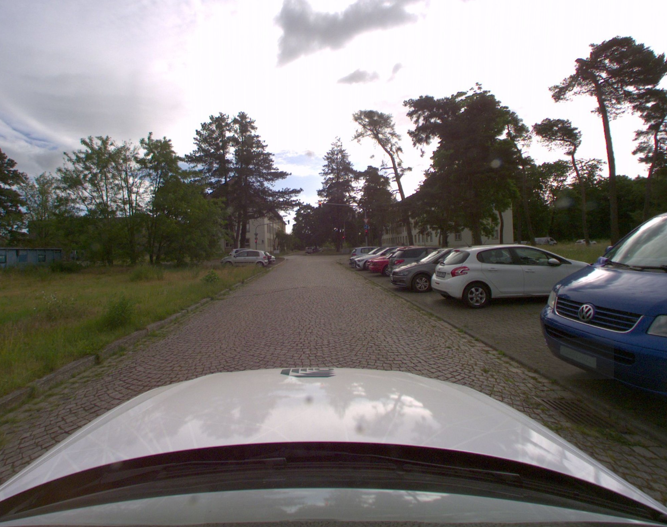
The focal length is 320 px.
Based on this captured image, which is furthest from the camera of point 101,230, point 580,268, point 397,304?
point 101,230

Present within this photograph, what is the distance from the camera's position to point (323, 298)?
9808mm

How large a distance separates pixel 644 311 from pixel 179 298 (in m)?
9.35

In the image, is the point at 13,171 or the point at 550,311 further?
the point at 13,171

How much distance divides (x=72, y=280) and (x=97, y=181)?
29.1ft

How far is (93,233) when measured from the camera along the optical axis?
2213 centimetres

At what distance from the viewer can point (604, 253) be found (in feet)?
14.4

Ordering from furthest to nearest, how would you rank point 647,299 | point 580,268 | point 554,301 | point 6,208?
point 6,208 > point 580,268 > point 554,301 > point 647,299

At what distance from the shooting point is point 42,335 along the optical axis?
5.14 metres

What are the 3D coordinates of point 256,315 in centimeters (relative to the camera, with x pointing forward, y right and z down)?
(748, -183, 118)

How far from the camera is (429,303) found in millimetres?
8971

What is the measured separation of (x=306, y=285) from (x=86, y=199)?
18539mm

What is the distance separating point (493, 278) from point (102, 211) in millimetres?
22616

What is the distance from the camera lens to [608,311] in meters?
3.32

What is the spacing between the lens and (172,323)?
7.16m

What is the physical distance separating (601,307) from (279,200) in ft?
142

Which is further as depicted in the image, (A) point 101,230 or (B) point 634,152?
(B) point 634,152

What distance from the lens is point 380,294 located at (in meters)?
10.8

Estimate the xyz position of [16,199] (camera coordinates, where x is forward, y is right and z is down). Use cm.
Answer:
(4153, -4517, -893)

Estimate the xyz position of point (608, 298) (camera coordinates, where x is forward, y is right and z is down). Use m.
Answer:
(3.42, 2.61, 0.32)

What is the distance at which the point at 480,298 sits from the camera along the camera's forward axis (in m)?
8.42

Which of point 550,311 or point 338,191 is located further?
point 338,191

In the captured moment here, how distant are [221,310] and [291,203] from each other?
119ft
